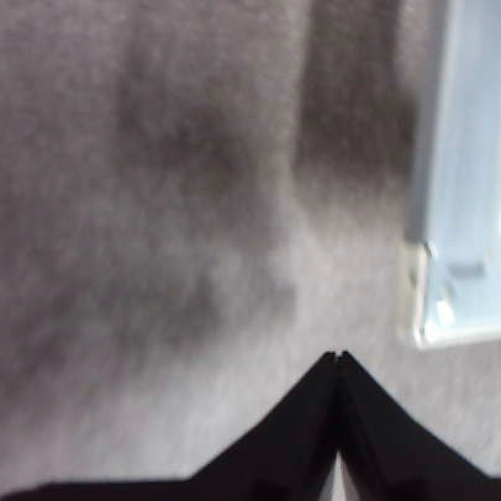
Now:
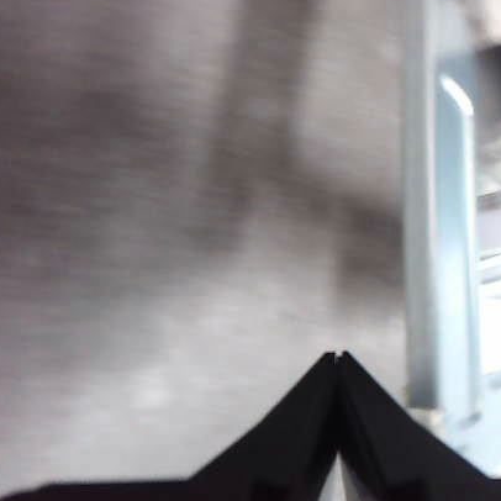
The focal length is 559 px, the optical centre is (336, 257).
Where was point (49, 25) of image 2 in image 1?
out of view
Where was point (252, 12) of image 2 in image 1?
out of view
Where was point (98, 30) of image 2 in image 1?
out of view
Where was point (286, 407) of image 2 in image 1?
on the gripper
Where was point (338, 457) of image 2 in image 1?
on the gripper
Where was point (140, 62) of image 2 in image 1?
out of view
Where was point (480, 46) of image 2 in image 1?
out of view
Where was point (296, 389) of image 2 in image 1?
on the gripper
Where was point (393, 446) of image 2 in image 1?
on the gripper
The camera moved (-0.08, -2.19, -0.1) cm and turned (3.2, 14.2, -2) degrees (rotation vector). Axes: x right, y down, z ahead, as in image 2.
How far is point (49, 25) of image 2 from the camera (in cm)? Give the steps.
In image 1: out of view, so can't triangulate
Depth ≈ 10.5 cm
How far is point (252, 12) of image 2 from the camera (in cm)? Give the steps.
In image 1: out of view, so can't triangulate
Depth ≈ 14.9 cm
